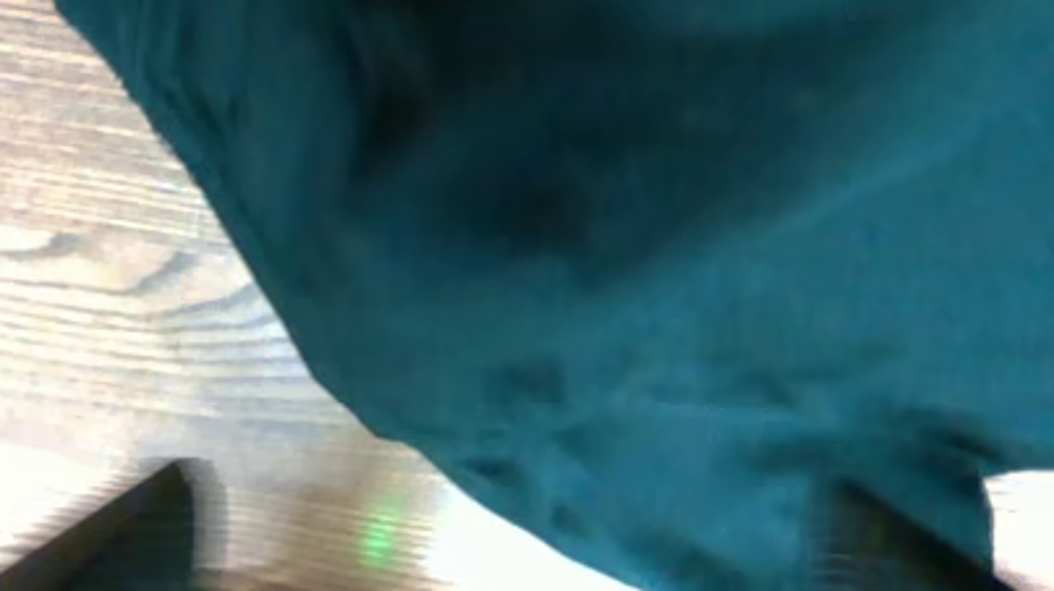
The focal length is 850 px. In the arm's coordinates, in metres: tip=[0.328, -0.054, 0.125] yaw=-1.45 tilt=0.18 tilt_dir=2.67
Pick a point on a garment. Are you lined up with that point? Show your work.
Garment: pixel (738, 77)
Going straight down, the gripper lands at: (571, 42)
Error right in the picture ~ 0.040 m
Error up in the picture ~ -0.006 m
Picture right, in the arm's axes = (cos(yaw), sin(yaw)) = (cos(-1.45), sin(-1.45)) = (0.121, -0.993)
Picture up, in the arm's axes = (-sin(yaw), cos(yaw)) = (0.993, 0.121)
Move = error right * picture right + error up * picture up = 0.040 * (0.121, -0.993) + (-0.006) * (0.993, 0.121) = (-0.001, -0.040) m
Target = tip + move = (0.328, -0.054) + (-0.001, -0.040) = (0.327, -0.094) m
Distance to move = sqrt((-0.001)**2 + (-0.040)**2) = 0.040 m
Lined up (within 0.02 m)? 0.040 >= 0.02, so no
